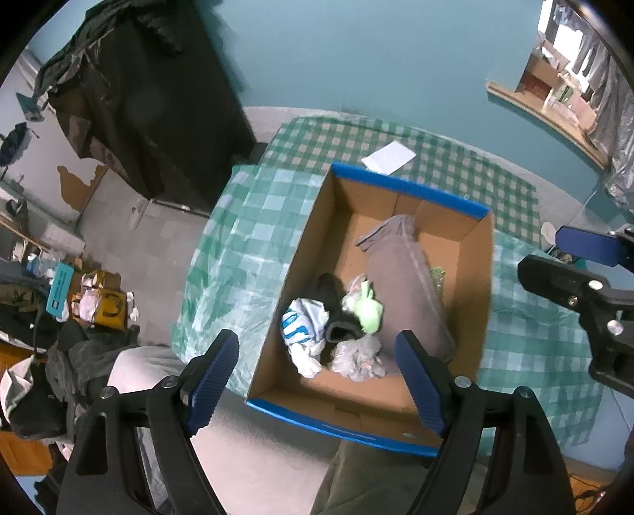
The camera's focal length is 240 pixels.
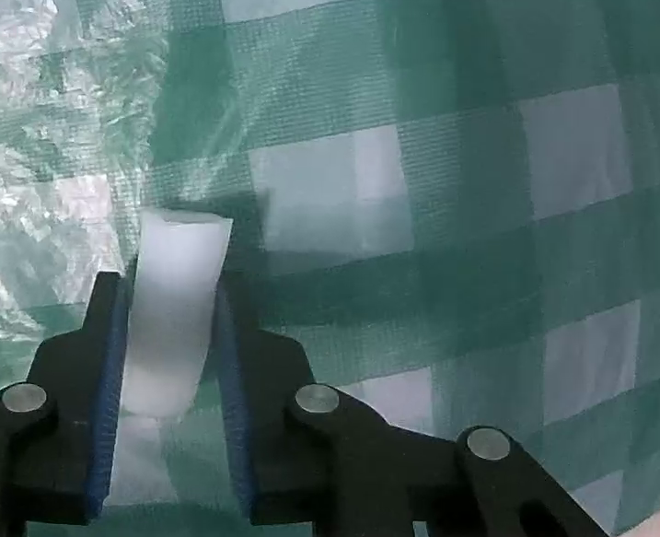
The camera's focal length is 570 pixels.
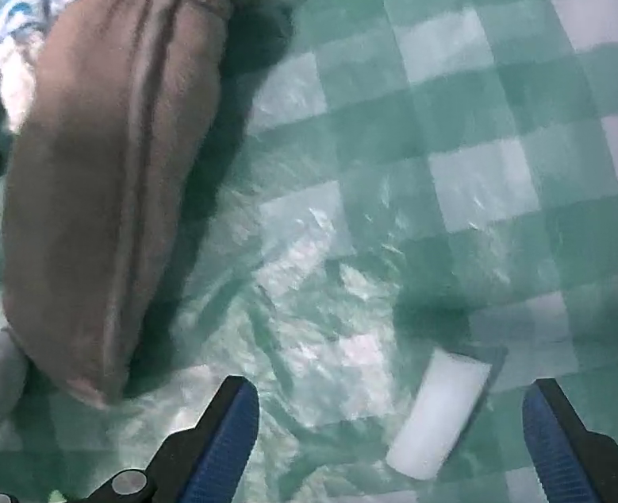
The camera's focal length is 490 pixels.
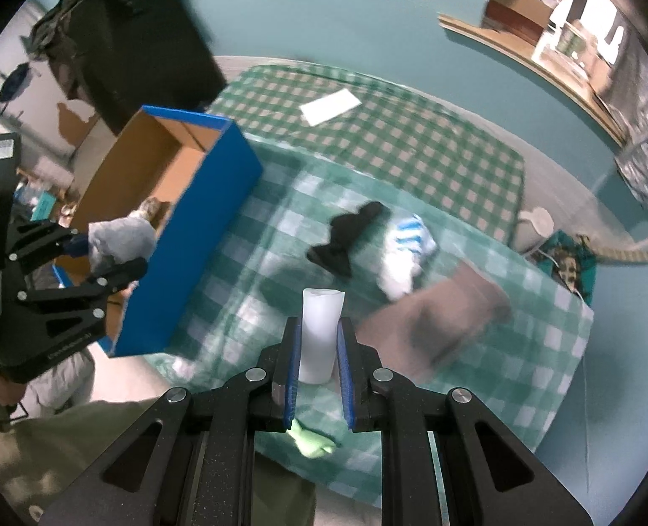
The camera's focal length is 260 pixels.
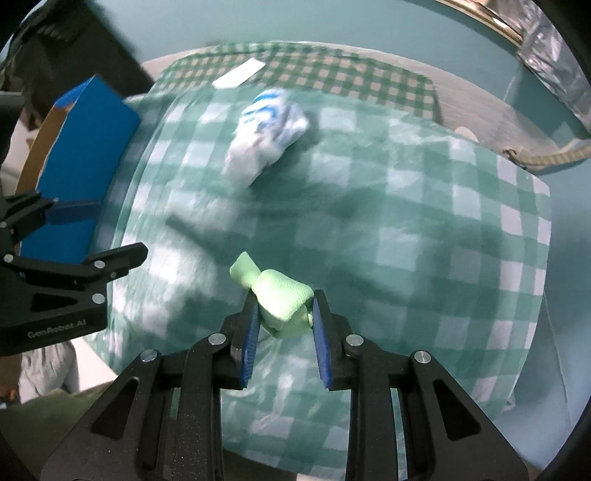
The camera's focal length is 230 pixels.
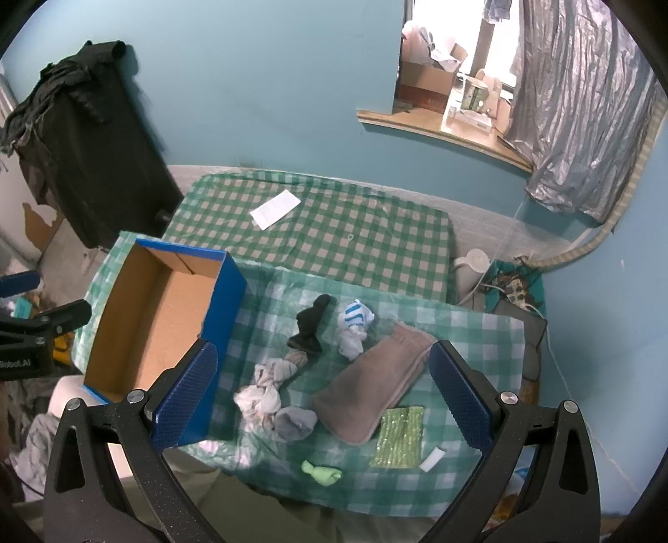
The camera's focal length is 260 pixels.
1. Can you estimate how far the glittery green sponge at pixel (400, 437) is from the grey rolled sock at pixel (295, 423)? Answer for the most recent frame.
About 161 millimeters.
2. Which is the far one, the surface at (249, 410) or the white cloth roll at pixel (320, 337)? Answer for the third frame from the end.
The white cloth roll at pixel (320, 337), I'd say.
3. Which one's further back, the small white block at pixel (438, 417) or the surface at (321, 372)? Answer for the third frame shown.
The surface at (321, 372).
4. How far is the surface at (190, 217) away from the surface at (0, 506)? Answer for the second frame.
That's roughly 73 millimeters.
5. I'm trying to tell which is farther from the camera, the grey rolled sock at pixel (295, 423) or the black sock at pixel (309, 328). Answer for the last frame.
The black sock sits farther back.
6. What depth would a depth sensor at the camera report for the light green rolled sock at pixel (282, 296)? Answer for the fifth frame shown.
104 millimeters or so.
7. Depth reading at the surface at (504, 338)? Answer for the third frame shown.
162 millimeters or so.
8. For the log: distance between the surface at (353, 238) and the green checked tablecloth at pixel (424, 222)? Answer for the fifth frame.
Around 66 millimeters, point to point.
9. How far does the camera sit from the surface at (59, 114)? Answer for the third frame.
Somewhere near 173 millimeters.
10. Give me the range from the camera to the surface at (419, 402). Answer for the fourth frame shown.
Close to 62 millimeters.
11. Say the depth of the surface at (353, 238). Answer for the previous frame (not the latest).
It's 177 millimeters away.
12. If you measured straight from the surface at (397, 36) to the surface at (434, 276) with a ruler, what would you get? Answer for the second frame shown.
About 58 millimeters.
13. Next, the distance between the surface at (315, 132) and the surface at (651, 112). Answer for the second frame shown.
Around 102 millimeters.
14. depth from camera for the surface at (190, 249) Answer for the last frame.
Estimated at 380 millimeters.
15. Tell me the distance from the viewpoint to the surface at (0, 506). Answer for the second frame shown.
Around 55 millimeters.
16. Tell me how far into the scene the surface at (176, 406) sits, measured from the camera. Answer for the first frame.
About 60 millimeters.
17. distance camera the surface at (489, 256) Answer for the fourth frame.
Close to 288 millimeters.
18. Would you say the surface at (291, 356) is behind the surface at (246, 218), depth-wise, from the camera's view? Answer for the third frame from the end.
no
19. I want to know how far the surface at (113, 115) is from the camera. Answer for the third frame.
Approximately 171 millimeters.
